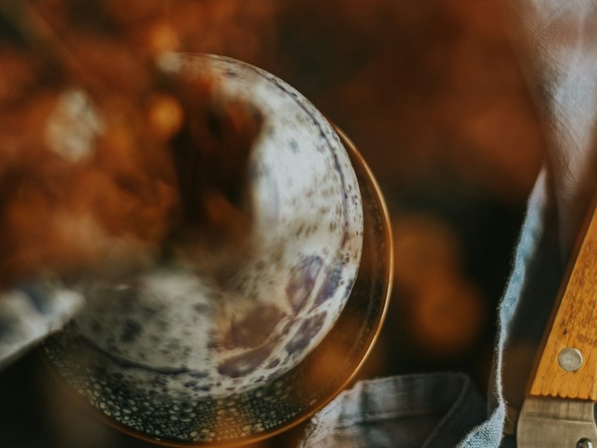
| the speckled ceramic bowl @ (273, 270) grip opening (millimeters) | 79 |
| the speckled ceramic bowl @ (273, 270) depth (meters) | 0.419 |
